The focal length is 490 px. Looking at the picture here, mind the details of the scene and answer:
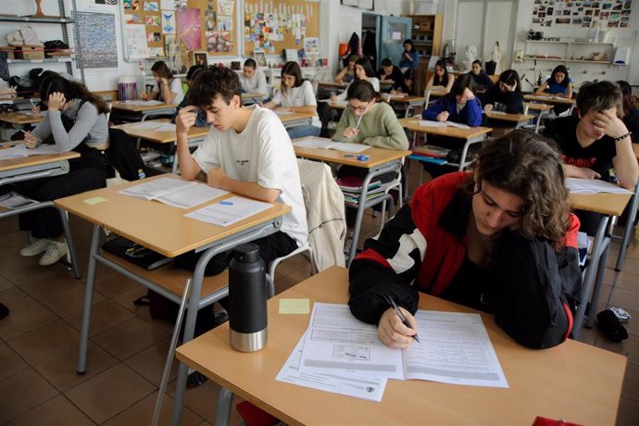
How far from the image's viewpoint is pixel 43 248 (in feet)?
10.9

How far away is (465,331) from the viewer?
1170mm

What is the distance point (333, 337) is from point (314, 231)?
3.89ft

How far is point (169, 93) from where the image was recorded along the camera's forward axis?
567 cm

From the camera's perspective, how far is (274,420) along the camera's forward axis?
4.12 ft

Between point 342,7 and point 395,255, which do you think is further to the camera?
point 342,7

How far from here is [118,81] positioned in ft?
20.1

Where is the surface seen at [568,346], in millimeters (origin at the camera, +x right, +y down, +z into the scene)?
(567, 305, 1127)

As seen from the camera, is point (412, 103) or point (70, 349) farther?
point (412, 103)

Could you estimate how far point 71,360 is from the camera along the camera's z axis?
2.24 metres

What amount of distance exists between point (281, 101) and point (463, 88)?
2131 mm

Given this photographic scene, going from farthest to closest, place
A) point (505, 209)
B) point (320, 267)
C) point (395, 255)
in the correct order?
point (320, 267) → point (395, 255) → point (505, 209)

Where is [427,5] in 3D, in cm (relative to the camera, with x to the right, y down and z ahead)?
(232, -446, 1060)

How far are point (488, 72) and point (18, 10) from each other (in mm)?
7935

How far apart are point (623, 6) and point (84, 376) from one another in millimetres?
10026

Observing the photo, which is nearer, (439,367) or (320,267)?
(439,367)

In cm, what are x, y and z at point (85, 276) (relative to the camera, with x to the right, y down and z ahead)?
(-143, 39, 302)

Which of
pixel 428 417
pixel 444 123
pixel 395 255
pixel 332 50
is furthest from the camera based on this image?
pixel 332 50

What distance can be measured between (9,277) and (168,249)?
2083 mm

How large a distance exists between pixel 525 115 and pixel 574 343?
4662 mm

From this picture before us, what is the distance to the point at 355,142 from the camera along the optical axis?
3592 mm

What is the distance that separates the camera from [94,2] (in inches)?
225

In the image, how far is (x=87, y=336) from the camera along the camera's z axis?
212 cm
